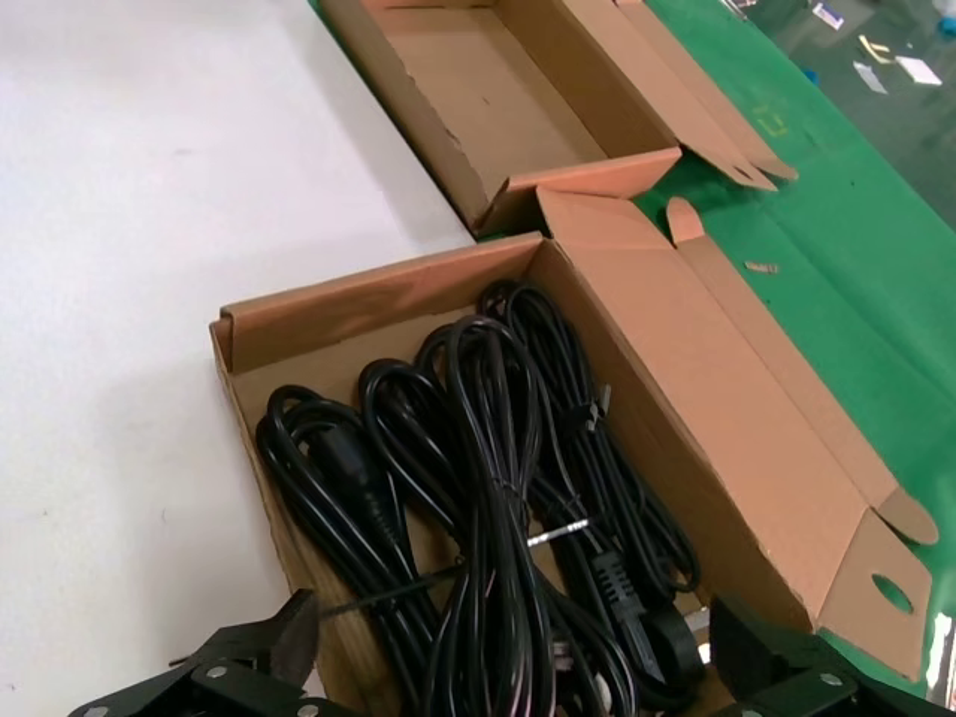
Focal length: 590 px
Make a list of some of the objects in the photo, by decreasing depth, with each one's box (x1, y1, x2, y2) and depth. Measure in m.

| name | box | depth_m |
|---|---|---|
| open brown cardboard box | [321, 0, 796, 235] | 0.480 |
| open brown cardboard box | [211, 190, 931, 717] | 0.309 |

